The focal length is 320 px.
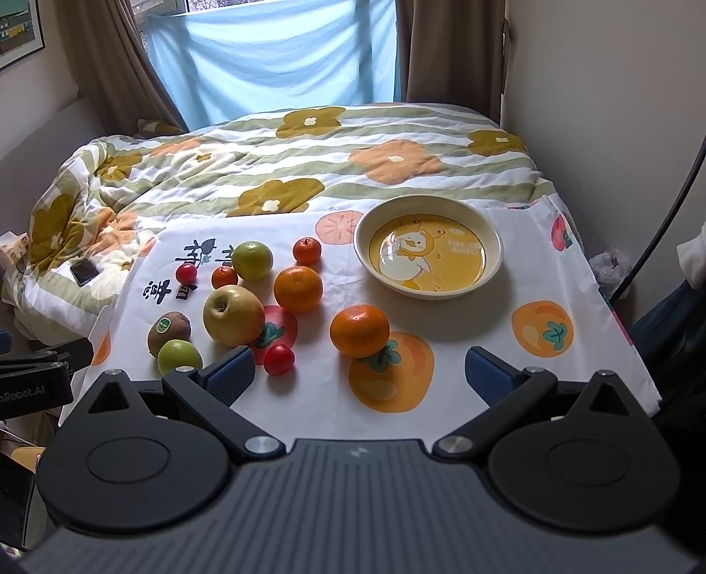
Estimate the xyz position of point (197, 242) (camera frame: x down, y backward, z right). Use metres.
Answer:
(-0.047, -0.501, -0.264)

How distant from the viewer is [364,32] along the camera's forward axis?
1313 millimetres

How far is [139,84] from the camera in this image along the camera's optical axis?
125.0cm

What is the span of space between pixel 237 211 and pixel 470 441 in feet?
3.03

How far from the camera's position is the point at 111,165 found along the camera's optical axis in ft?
3.52

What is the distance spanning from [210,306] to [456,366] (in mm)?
275

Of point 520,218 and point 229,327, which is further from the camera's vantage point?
point 520,218

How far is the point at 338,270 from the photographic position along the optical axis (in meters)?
0.44

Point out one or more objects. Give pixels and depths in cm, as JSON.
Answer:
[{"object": "duck-print bowl", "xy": [494, 247], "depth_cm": 41.4}, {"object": "yellow apple", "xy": [233, 315], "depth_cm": 33.2}, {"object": "persimmon-print cloth", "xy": [441, 309], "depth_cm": 38.4}]

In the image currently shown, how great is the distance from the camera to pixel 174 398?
0.245 feet

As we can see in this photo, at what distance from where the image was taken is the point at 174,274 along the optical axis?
45.3cm

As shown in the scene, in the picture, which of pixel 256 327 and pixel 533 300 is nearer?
pixel 256 327

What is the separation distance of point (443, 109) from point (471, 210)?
3.381 feet

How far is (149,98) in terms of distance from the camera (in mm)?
1328

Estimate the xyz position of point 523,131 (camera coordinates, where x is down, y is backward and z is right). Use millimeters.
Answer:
(-610, -1216, 730)

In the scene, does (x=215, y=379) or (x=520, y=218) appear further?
(x=520, y=218)

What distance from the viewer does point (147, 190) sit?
3.333 feet

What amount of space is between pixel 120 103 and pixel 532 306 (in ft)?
6.67
